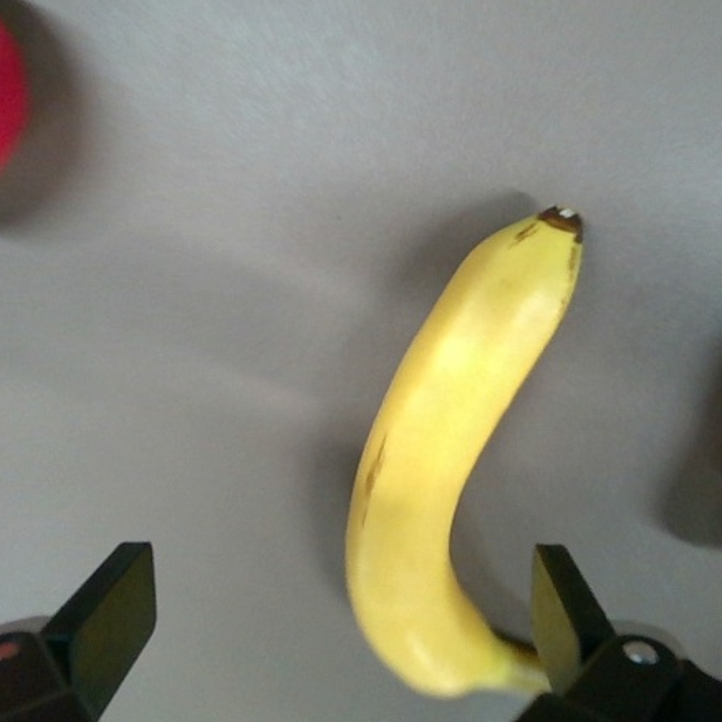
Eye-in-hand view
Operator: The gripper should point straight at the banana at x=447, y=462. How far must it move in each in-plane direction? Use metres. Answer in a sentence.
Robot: The sideways and vertical offset from the gripper's axis to the banana at x=447, y=462 is 0.031m to the right and 0.018m up.
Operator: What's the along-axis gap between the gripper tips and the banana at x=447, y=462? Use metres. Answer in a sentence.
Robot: In the pointing direction, the distance still to close between the jaws and the banana at x=447, y=462 is 0.042m.
